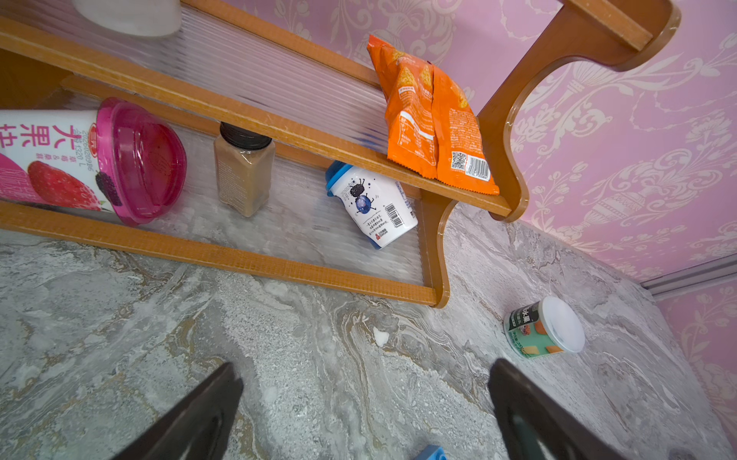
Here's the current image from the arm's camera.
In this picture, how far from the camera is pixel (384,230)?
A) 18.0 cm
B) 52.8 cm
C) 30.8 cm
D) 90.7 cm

C) 30.8 cm

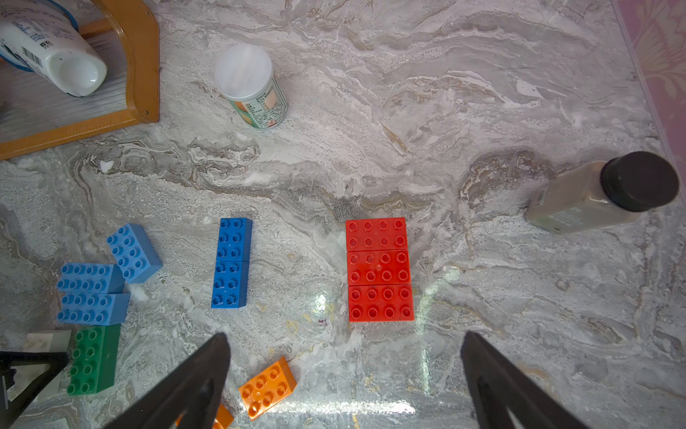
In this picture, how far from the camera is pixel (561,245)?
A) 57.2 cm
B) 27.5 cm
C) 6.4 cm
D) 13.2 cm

B) 27.5 cm

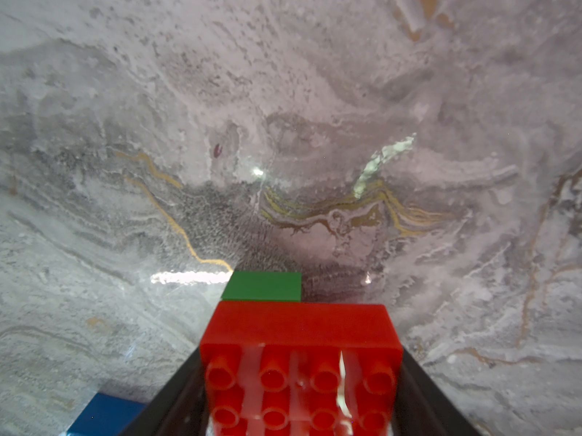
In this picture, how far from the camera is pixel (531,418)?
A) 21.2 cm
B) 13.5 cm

B) 13.5 cm

